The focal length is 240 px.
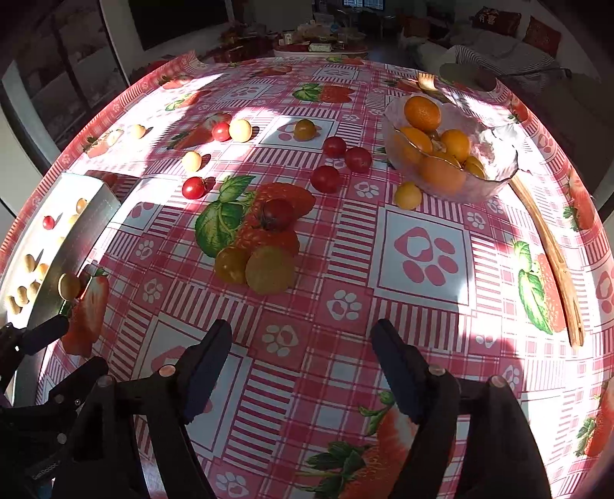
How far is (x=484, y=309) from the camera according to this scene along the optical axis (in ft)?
0.387

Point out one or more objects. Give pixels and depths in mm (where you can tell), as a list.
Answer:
- dark red tomato [277,213]: 145 mm
- yellow fruit [408,195]: 148 mm
- long wooden fork [553,253]

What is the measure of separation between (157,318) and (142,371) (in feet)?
0.126

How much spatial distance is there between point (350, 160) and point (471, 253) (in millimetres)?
117

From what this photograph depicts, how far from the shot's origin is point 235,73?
0.366 meters

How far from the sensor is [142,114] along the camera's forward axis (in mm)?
325

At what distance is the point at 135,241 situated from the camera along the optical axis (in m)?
0.165

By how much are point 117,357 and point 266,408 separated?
0.112 m

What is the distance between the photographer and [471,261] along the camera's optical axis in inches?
5.31

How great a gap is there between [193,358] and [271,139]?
20.9 cm

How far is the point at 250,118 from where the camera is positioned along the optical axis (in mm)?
244

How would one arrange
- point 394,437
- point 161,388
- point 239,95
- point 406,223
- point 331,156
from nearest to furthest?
point 161,388, point 394,437, point 406,223, point 331,156, point 239,95

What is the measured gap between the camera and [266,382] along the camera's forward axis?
0.366ft

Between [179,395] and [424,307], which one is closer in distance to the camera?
[179,395]

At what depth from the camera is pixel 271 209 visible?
145 millimetres

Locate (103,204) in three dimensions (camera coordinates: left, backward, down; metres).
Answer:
(0.192, -0.164, -0.056)

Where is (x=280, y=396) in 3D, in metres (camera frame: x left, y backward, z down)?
(0.010, -0.108, 0.070)

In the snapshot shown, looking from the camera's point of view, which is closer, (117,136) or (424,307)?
(424,307)
